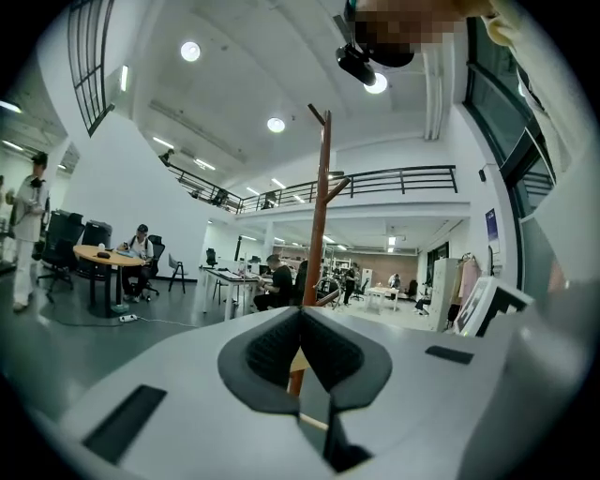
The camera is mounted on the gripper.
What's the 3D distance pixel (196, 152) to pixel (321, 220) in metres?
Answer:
9.43 m
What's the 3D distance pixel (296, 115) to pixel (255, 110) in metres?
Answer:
1.56 m
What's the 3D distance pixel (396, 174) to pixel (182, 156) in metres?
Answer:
10.33 m
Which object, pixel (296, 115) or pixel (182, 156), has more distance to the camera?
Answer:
pixel (182, 156)
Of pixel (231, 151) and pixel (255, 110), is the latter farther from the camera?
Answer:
no
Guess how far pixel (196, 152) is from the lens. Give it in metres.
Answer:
6.16 m
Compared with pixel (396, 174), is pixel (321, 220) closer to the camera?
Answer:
yes
